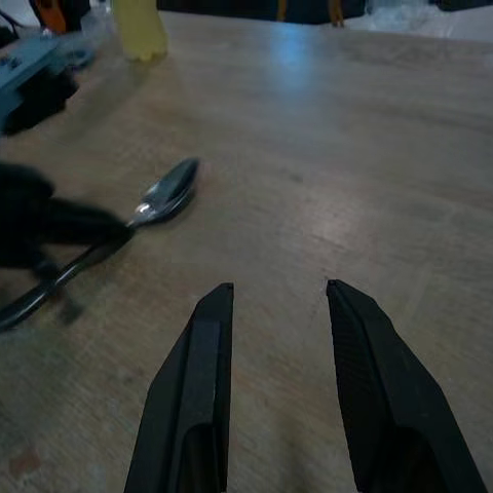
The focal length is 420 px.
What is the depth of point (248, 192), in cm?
28.6
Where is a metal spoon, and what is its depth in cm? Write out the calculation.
Position in the image: (165, 199)
Edges: (3, 331), (195, 174)
Apparent span = sqrt((195 - 3)^2 + (331 - 174)^2) = 248 px
Actual span ≈ 15.8 cm
Depth = focal length * actual span / apparent span = 420 * 15.8 / 248 = 26.8 cm
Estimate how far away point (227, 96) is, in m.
0.386
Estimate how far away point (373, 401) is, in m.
0.073
